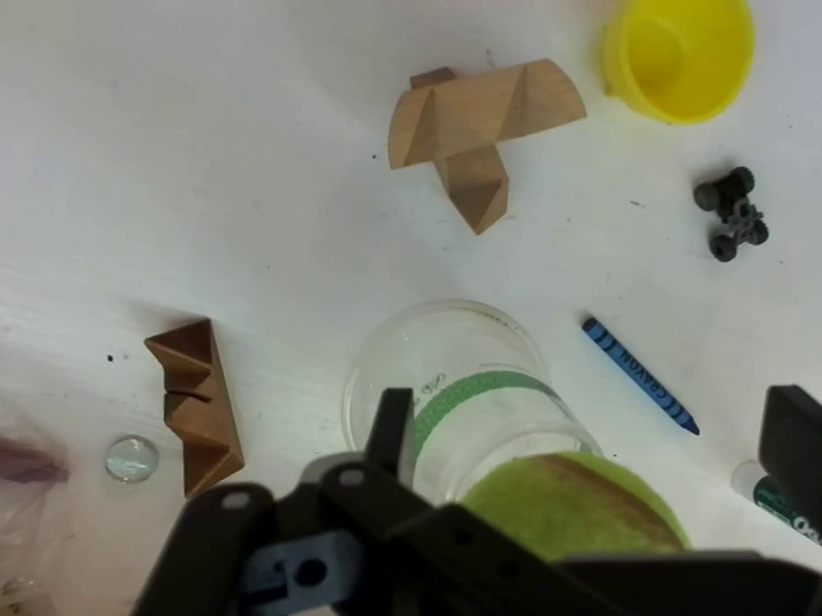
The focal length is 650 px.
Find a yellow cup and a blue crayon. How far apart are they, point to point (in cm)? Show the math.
Yellow cup: pixel (676, 41), depth ≈ 27.5 cm
Blue crayon: pixel (609, 344), depth ≈ 29.7 cm
Offset across the image ≈ 13.1 cm
Depth offset = 29.7 - 27.5 = 2.2 cm
Straight-line distance = √(offset across the image² + depth offset²) = √(13.1² + 2.2²) = 13.3 cm
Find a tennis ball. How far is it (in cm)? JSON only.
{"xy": [561, 502], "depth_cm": 13.8}
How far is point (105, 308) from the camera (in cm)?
24.4
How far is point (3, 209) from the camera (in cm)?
23.0
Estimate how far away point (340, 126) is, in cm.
25.4
